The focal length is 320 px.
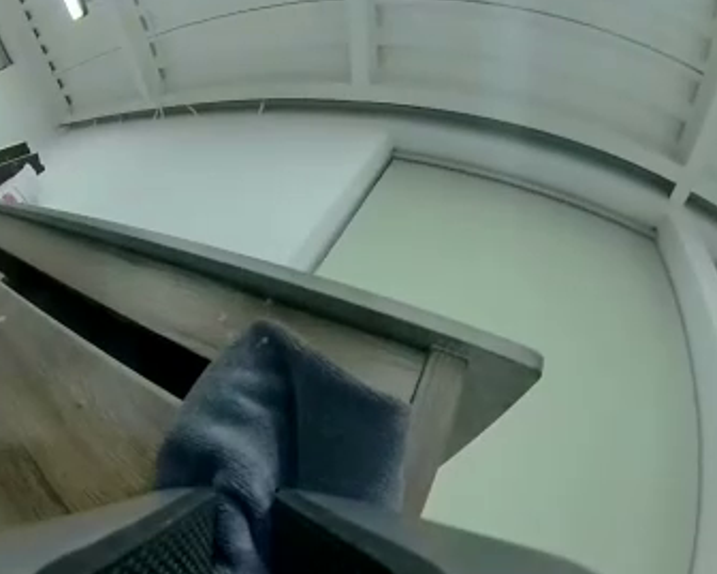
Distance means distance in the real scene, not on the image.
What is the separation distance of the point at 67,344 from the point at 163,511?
0.15 m

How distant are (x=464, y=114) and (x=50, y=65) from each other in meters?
4.17

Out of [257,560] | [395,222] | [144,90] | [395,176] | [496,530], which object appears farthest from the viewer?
[144,90]

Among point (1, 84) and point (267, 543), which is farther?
point (1, 84)

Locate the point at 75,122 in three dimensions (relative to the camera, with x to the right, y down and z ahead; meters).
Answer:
(-2.988, -2.060, 2.557)

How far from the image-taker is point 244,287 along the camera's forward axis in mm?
176

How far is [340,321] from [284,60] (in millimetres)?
2383

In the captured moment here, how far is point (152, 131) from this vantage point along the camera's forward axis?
2042 mm

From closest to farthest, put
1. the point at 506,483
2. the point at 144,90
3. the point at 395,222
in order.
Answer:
the point at 506,483 < the point at 395,222 < the point at 144,90

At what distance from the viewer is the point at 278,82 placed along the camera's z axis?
6.608 ft

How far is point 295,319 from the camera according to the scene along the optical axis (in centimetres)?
16.1

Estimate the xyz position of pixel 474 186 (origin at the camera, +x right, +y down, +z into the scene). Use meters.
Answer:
(0.593, -0.501, 1.664)

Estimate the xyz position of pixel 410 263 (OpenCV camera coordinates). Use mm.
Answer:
(192, -87, 1232)

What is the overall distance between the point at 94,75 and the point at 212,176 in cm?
256.7

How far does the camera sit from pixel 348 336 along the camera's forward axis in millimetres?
155

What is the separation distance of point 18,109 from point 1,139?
1.304ft

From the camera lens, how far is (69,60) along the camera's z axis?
7.052 ft

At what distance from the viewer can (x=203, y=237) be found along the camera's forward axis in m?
1.08

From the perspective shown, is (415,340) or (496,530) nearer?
(415,340)

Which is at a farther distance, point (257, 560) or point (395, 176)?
point (395, 176)

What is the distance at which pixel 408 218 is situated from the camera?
56.39 inches

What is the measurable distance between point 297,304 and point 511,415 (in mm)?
881

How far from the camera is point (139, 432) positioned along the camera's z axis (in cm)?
11.0
